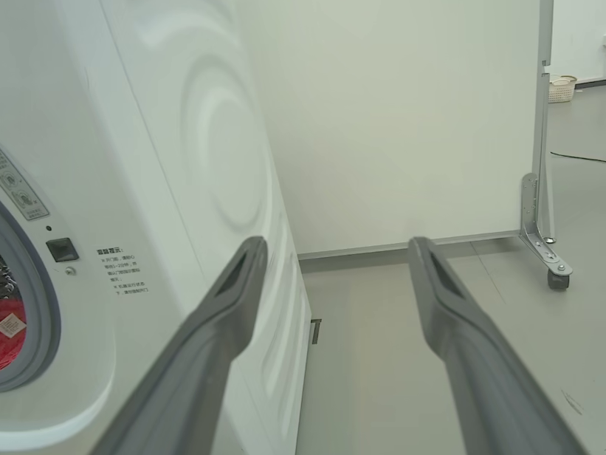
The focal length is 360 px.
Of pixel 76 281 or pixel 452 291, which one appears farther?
pixel 76 281

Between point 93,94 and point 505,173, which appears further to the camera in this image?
point 505,173

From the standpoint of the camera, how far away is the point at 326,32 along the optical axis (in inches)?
31.62

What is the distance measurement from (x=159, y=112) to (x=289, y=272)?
0.457m

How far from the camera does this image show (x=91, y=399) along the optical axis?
0.401 meters

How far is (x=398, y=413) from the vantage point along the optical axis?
0.621 meters

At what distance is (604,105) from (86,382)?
10.069 ft

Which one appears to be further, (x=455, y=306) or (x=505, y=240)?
(x=505, y=240)

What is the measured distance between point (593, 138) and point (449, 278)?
223.6 centimetres

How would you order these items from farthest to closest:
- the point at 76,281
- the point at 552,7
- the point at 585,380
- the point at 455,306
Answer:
1. the point at 552,7
2. the point at 585,380
3. the point at 76,281
4. the point at 455,306

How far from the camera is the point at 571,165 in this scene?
146.7 centimetres

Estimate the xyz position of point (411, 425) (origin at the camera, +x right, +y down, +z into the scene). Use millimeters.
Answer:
(187, 341, 595)

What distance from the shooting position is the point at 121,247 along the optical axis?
0.981 feet

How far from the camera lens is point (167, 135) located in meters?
0.342

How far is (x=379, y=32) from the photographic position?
79.0 centimetres

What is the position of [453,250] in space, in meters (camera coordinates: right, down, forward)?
(0.450, 0.069, 1.050)

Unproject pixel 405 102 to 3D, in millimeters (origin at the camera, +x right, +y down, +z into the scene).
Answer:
(240, -291, 842)

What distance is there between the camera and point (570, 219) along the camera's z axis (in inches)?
42.20

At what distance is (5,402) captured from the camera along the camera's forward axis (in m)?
0.432

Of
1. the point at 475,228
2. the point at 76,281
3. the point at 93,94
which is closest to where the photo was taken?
the point at 93,94

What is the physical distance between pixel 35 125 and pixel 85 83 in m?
0.051

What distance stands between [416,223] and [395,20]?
0.482 m

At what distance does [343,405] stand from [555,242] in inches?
30.44
